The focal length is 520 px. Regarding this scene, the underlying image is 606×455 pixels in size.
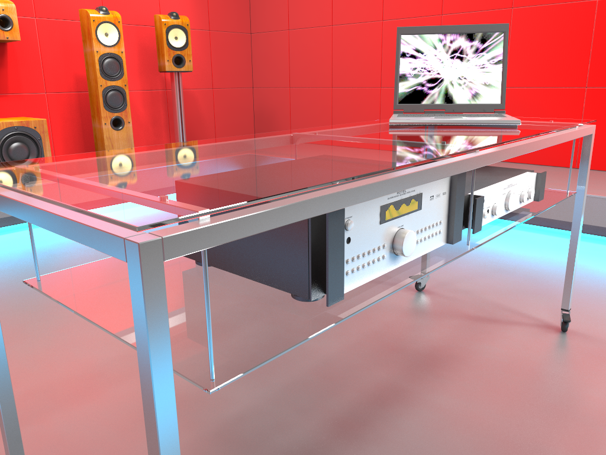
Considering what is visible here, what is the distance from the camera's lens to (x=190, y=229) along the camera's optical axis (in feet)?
1.71

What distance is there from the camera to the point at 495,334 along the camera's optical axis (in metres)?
1.73

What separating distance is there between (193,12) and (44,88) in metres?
1.47

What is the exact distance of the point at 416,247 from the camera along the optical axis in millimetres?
968

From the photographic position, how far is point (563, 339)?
170 cm

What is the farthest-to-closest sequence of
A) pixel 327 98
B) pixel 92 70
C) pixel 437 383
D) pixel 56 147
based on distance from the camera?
pixel 327 98
pixel 56 147
pixel 92 70
pixel 437 383

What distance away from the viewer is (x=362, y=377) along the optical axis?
1.50 meters

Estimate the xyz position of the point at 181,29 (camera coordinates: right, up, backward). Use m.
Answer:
(-0.88, 1.44, -3.81)

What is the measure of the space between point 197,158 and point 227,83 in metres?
4.24

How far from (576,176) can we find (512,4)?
1.22 m

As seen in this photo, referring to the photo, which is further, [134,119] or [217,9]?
[217,9]

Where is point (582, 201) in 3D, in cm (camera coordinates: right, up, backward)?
(87, 8, -163)

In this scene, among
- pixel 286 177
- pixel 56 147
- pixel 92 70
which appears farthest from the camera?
pixel 56 147

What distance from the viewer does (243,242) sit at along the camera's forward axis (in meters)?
0.87

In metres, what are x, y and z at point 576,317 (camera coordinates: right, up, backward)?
(0.97, -0.32, -1.85)

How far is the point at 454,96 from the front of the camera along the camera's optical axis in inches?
64.4

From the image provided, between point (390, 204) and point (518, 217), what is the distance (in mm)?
585

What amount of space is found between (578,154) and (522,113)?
444 millimetres

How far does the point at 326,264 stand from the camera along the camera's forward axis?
0.75 metres

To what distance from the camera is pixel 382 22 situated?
4061mm

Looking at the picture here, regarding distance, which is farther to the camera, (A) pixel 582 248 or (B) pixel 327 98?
(B) pixel 327 98

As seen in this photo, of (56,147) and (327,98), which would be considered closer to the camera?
(56,147)

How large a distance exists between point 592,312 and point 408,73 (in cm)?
108
